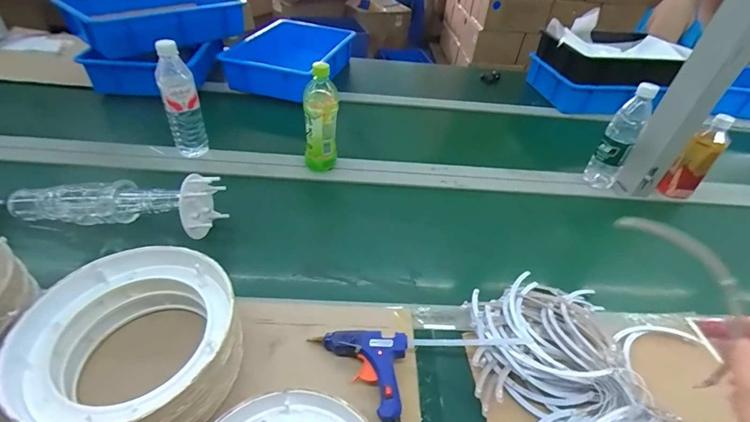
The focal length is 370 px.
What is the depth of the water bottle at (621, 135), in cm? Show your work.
Opposite edges: (650, 82), (592, 187)
True size ≈ 25.3 cm
Apparent size = √((650 − 592)² + (187 − 82)²) = 120 px
Depth = focal length × true size / apparent size = 370 × 25.3 / 120 = 78.0 cm
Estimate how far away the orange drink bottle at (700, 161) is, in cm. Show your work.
Opposite edges: (729, 115), (668, 197)
True size ≈ 21.5 cm
Apparent size = √((729 − 668)² + (197 − 115)²) = 102 px
Depth = focal length × true size / apparent size = 370 × 21.5 / 102 = 78.0 cm
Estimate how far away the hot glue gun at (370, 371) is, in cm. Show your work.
Opposite edges: (307, 340), (408, 340)
True size ≈ 12.7 cm
Apparent size = 408 − 307 = 101 px
Depth = focal length × true size / apparent size = 370 × 12.7 / 101 = 46.5 cm
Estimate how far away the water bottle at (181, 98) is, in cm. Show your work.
Opposite edges: (162, 39), (198, 157)
True size ≈ 24.5 cm
Apparent size = √((198 − 162)² + (157 − 39)²) = 123 px
Depth = focal length × true size / apparent size = 370 × 24.5 / 123 = 73.7 cm
